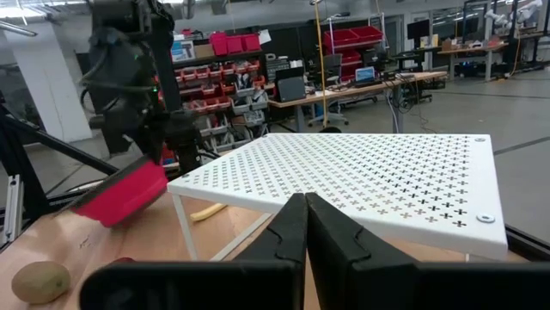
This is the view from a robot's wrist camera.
Prompt: The surface at <454, 105> — depth? Use cm. Tell me briefly.
Response: Approximately 434.1 centimeters.

Prompt: depth of the surface at <75, 131>
Use cm. Tell me briefly.
Response: Approximately 476.4 centimeters.

Prompt: Determine whether the bowl at <125, 194> is positioned at a distance of less than 21 centimeters from the camera. Write 1 for yes and 0 for no.
Response: 0

Prompt: Figure out the depth difference between the surface at <522, 251> and the closer surface at <495, 226>
Use cm. Tell me briefly.
Response: Around 14.9 centimeters, I think.

